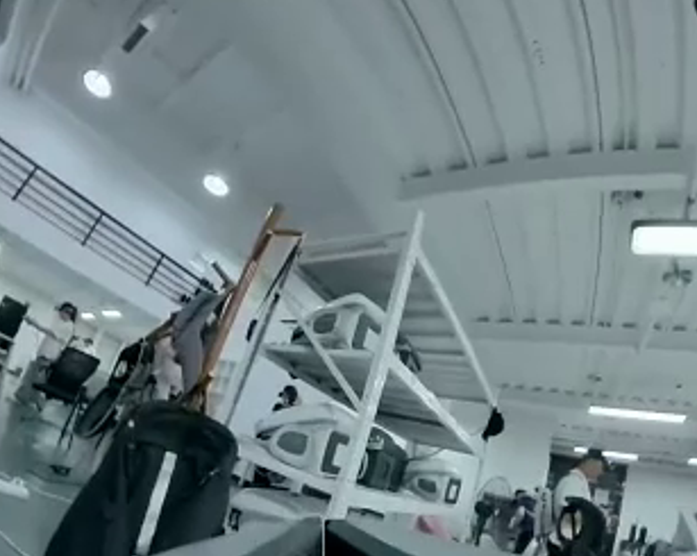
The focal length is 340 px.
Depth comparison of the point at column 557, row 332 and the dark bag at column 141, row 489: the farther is the point at column 557, row 332.
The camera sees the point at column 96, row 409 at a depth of 1.86 m.
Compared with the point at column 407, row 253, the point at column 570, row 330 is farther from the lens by 1.87 m.
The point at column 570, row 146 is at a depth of 1.71 m.
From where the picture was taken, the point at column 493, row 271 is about 2.80 m away.
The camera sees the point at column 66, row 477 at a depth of 1.63 m.
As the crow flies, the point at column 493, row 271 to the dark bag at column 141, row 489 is 2.84 m.
